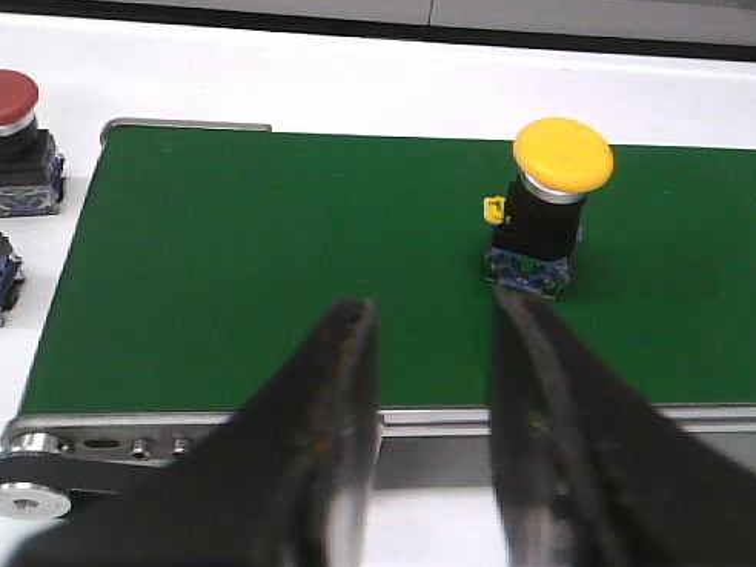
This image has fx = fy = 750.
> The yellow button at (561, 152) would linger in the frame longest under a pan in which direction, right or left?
right
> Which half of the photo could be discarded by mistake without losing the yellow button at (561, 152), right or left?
left
